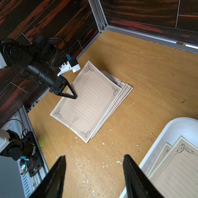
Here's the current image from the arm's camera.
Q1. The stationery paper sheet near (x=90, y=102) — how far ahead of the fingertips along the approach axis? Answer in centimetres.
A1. Approximately 37.1 centimetres.

